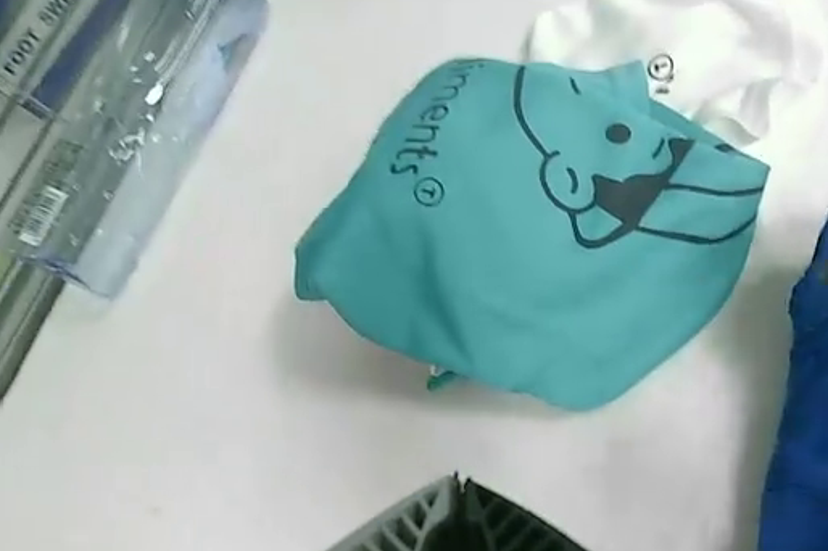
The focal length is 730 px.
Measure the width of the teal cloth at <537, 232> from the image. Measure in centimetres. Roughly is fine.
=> 16 centimetres.
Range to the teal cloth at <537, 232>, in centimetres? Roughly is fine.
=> 29 centimetres.
